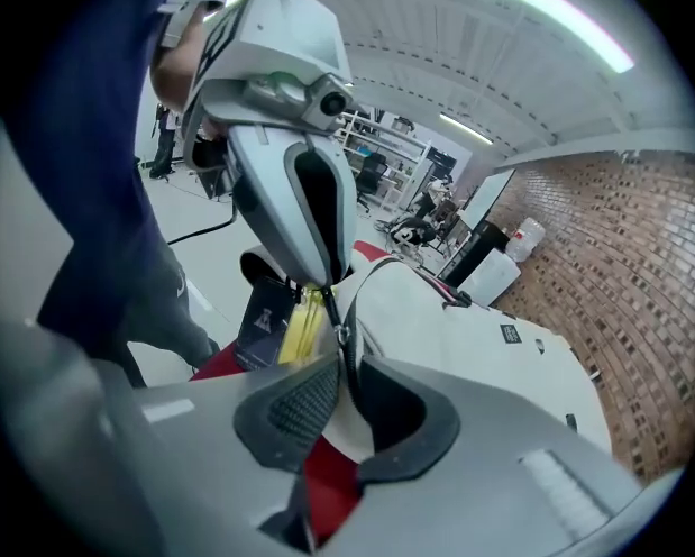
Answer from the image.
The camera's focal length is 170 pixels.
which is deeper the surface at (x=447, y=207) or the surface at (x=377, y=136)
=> The surface at (x=447, y=207)
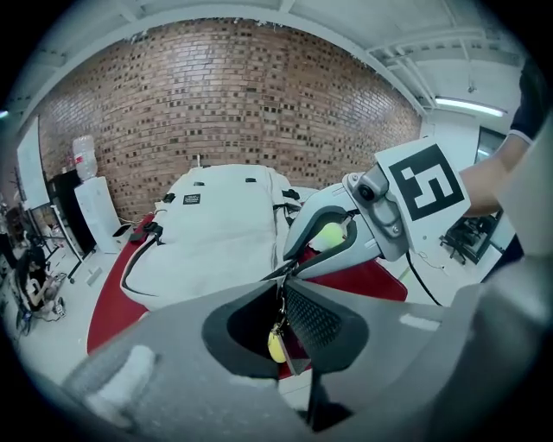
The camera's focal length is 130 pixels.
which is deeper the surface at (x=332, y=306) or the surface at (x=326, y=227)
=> The surface at (x=326, y=227)
